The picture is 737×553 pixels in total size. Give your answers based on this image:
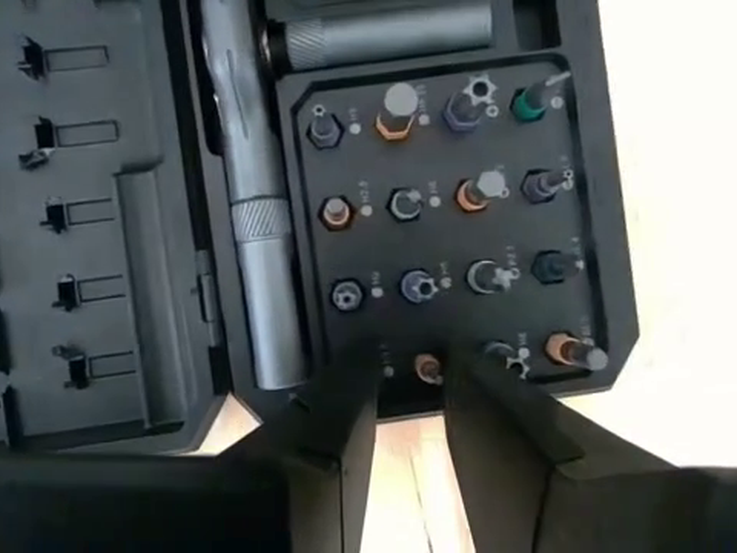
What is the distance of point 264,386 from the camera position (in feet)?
0.339

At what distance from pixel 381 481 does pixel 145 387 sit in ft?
0.197

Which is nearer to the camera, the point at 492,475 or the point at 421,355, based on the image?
the point at 492,475

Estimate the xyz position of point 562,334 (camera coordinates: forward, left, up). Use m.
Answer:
(0.109, -0.042, -0.013)

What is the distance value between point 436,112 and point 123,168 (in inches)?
2.73

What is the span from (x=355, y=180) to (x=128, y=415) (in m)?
0.072

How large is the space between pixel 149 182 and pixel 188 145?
0.012 metres

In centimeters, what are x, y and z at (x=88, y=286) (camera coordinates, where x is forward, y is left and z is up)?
(10.7, 6.2, -0.2)

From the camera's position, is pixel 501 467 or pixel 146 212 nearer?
pixel 501 467

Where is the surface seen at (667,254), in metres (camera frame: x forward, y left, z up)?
(0.124, -0.073, 0.005)

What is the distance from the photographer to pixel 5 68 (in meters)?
0.106

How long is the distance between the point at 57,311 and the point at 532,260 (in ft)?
0.343

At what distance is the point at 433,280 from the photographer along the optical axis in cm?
10.7

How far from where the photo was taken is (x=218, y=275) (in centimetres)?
10.5

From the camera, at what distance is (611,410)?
0.407ft

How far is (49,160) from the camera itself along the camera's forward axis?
107mm

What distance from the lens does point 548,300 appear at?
11.0 cm

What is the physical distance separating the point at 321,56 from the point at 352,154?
2.1cm

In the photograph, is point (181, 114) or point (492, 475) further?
point (181, 114)

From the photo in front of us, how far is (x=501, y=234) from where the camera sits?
108mm

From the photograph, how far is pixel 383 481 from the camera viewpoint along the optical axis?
0.122 m
